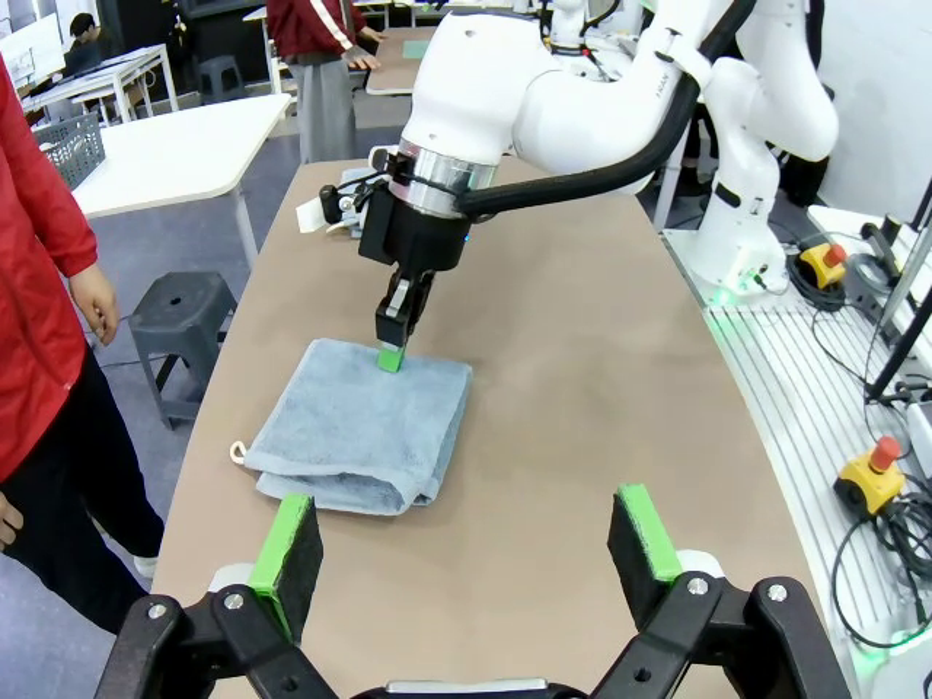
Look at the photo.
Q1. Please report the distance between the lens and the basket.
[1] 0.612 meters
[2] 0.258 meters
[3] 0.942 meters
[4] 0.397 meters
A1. 3

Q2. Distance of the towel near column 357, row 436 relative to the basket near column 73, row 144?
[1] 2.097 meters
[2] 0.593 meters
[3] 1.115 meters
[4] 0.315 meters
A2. 3

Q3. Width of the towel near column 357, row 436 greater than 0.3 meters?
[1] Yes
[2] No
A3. 2

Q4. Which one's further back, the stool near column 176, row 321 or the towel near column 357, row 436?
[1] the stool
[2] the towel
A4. 1

